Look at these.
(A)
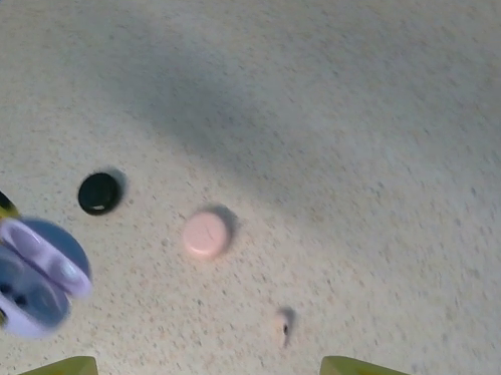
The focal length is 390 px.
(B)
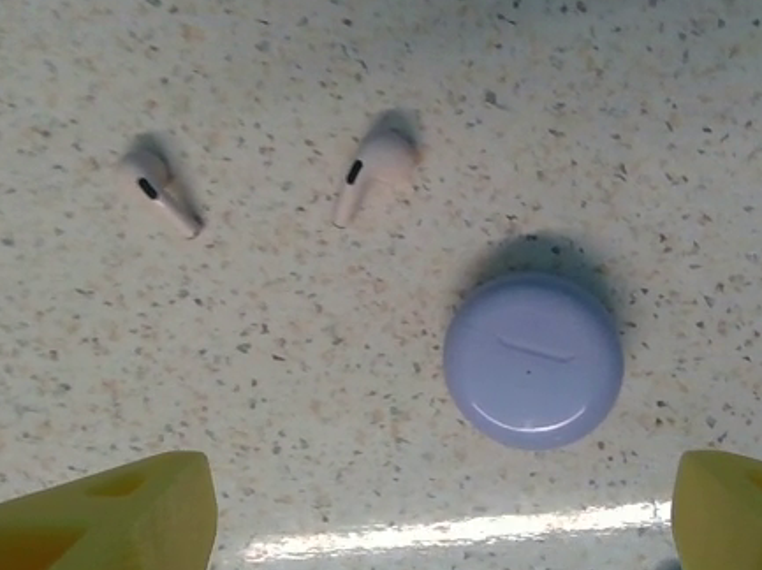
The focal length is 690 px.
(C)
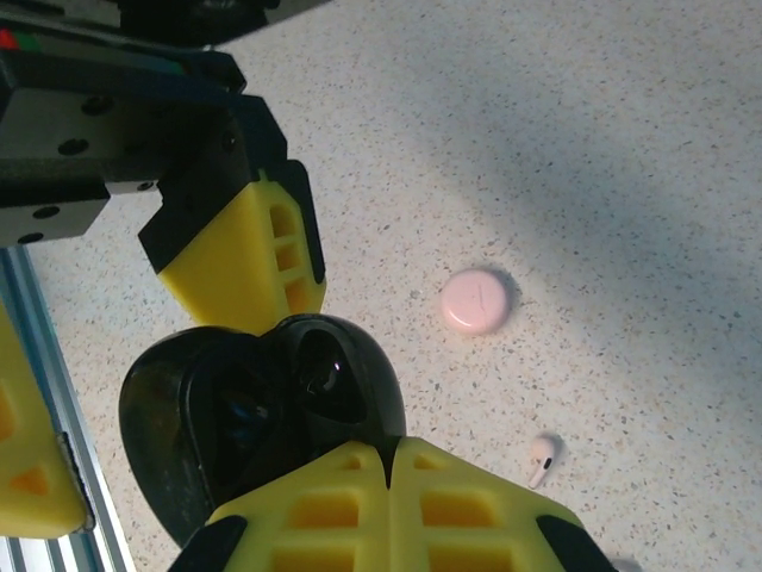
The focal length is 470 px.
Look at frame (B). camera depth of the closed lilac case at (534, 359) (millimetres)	182
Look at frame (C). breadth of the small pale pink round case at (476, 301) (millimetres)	47
